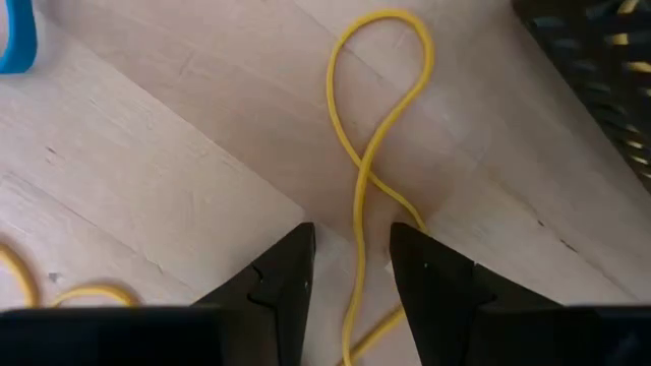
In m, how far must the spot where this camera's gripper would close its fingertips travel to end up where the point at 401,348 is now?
0.04

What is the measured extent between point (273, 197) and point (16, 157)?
0.248 ft

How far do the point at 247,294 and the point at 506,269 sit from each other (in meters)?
0.09

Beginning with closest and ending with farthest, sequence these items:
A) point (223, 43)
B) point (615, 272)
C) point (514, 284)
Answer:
point (514, 284), point (223, 43), point (615, 272)

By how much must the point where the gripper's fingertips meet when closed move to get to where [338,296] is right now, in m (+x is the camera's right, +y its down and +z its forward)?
(-0.006, 0.020, 0.001)

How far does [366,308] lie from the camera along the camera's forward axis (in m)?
0.11

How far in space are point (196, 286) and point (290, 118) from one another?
0.201 ft

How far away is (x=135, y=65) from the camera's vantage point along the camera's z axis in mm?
90

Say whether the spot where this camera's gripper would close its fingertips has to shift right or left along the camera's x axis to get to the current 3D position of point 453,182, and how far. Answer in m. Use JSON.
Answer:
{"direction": "right", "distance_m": 0.029}

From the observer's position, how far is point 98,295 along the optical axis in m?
0.11

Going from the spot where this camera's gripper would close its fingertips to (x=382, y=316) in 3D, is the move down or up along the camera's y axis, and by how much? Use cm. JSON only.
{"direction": "down", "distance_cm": 2.8}

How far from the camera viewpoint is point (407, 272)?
9.0 cm

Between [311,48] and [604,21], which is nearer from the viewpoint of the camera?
[604,21]

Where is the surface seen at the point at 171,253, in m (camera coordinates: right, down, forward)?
(-0.047, 0.022, 0.102)

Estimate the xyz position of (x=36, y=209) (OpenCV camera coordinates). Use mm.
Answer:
(-87, 9, 98)

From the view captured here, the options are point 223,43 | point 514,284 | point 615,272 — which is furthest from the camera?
point 615,272

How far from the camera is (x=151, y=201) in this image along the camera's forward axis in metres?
0.10

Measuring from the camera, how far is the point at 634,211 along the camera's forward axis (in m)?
0.10

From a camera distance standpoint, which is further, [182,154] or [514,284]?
[182,154]

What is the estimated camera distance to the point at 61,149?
96 millimetres

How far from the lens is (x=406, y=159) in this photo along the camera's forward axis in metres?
0.10

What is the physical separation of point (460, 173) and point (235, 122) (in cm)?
6.9

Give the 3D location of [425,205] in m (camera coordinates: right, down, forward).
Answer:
(0.032, 0.008, 0.103)

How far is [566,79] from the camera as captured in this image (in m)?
0.09

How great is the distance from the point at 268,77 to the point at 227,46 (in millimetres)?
14

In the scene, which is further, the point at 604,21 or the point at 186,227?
the point at 186,227

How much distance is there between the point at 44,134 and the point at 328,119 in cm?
8.2
